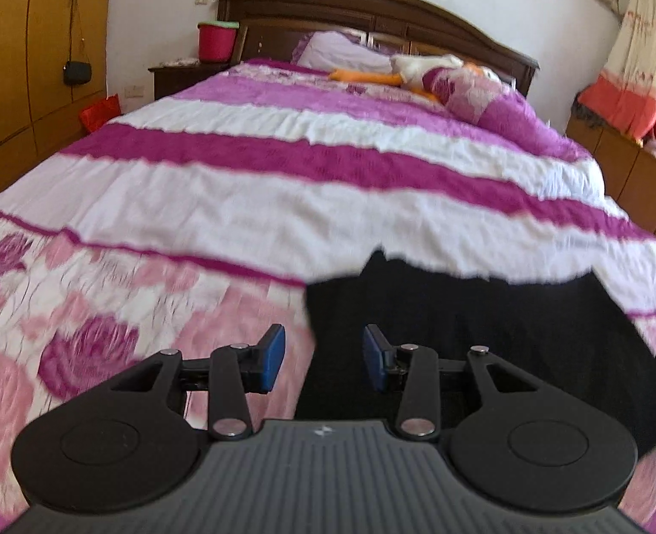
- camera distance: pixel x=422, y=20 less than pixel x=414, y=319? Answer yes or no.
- no
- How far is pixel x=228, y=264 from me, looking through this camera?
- That's 278 mm.
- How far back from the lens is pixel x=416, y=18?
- About 1435 mm from the camera.
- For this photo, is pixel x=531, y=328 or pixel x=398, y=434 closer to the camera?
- Pixel x=398, y=434, I think.
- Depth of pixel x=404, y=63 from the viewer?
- Its depth is about 1260 mm.
